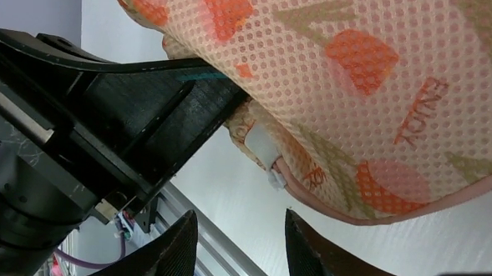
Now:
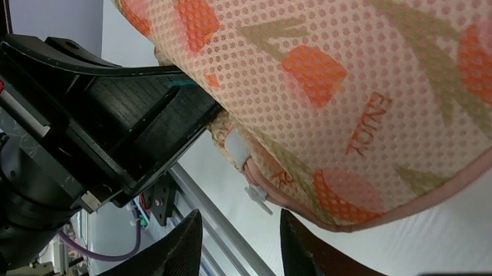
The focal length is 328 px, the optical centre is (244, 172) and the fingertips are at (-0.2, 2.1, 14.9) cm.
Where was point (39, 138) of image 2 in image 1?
[41, 143]
